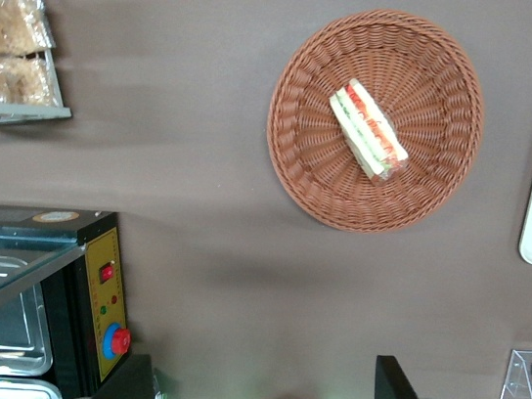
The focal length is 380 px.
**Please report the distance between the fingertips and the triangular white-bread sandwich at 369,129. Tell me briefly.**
From the fingertips, the distance to the triangular white-bread sandwich at 369,129 comes to 0.392 m.

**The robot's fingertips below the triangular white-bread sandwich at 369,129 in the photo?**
Yes.

